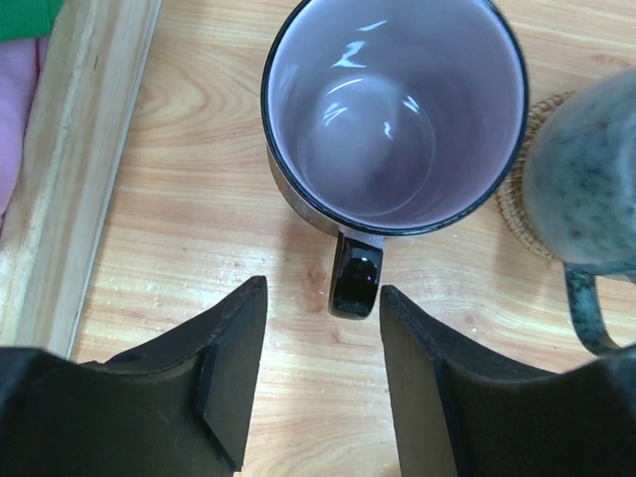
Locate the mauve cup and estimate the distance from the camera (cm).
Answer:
[393,110], 20.4 cm

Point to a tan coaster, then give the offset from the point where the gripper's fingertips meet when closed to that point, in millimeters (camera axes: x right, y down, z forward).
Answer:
(522,199), offset (104, -41, 52)

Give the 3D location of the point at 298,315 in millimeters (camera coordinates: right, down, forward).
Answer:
(-15, 42, 222)

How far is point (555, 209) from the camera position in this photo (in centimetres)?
16.8

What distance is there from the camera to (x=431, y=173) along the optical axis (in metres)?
0.20

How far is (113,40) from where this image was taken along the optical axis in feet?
0.59

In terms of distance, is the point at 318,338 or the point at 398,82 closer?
the point at 398,82

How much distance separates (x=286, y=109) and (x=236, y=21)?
3.83 inches

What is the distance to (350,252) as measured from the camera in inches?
5.47

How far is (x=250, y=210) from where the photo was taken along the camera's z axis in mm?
219

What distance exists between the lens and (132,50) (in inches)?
7.73

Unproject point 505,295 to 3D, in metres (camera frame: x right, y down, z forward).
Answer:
(0.106, 0.031, 0.225)

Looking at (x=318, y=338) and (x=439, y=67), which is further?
(x=318, y=338)

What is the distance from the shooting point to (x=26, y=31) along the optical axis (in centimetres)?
15.4

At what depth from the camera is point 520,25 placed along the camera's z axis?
219 millimetres

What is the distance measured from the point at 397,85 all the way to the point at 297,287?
0.12 meters

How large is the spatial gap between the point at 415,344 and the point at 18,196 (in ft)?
0.57

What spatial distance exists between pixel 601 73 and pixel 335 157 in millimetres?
164
